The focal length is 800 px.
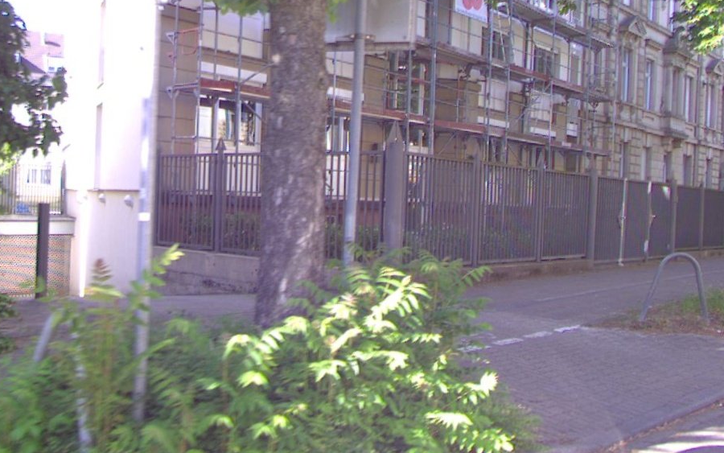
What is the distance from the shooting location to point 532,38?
93.7 ft

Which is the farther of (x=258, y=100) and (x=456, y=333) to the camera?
(x=258, y=100)

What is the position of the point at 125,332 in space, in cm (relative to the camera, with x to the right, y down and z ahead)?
(-221, 96, 722)

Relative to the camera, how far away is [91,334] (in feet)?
23.4

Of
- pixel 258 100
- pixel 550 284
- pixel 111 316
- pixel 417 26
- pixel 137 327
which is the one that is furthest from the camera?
pixel 258 100

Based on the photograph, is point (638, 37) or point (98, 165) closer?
point (98, 165)

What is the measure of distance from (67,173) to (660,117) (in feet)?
88.7

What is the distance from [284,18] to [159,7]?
1.31 metres

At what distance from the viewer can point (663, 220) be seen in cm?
2160

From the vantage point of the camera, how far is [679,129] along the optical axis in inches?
1577

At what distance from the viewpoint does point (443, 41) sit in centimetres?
2201

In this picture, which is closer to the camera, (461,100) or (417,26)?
(417,26)

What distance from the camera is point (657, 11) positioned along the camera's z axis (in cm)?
3927

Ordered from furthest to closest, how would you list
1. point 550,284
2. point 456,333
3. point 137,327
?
point 550,284
point 456,333
point 137,327

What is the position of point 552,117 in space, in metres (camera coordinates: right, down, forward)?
(6.77, -3.85, 30.66)

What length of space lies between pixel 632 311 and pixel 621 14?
23296mm

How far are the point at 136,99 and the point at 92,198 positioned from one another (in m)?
8.97

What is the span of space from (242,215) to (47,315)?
6610 mm

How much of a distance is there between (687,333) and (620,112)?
26320mm

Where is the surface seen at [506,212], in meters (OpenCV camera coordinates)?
(2.49, -0.25, 14.85)

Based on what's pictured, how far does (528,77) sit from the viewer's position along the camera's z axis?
27.8m

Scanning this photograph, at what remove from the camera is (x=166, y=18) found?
3.59m

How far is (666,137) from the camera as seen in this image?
4028 centimetres
